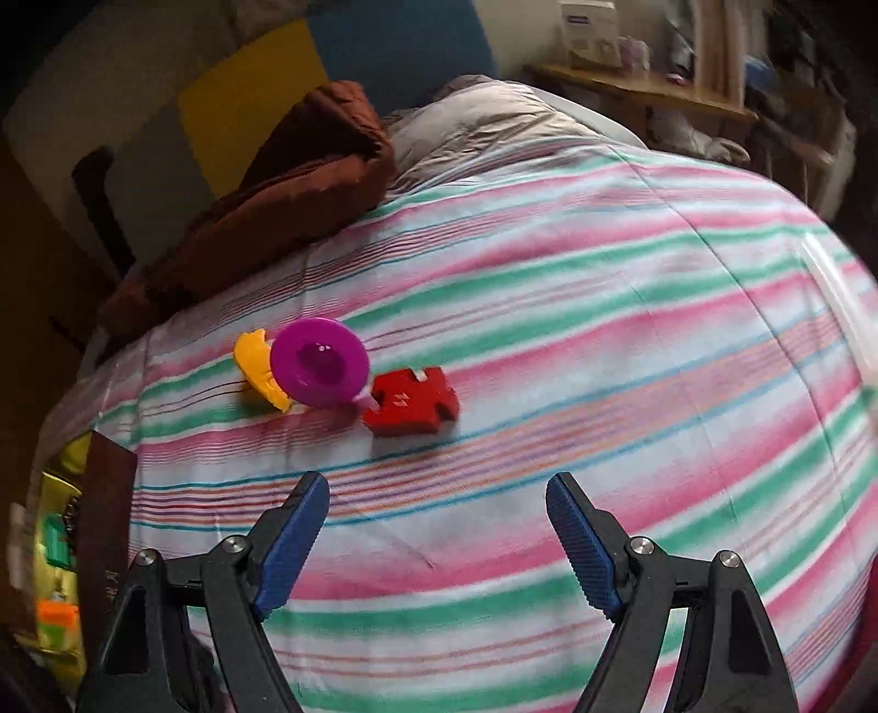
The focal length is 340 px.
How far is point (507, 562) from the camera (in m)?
0.131
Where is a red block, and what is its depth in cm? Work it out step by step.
Pixel: (412, 407)
Endpoints: (379, 404), (457, 398)
Span in the image = √((457 − 379)² + (404 − 398)²) = 78 px
Real span ≈ 4.0 cm
Depth = focal length × real span / span in the image = 340 × 4.0 / 78 = 17.4 cm
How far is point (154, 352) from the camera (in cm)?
28.6
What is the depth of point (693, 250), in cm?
18.7
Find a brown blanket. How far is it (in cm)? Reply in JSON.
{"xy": [324, 167], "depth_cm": 24.9}
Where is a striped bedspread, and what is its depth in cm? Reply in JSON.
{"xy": [623, 315], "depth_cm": 17.7}
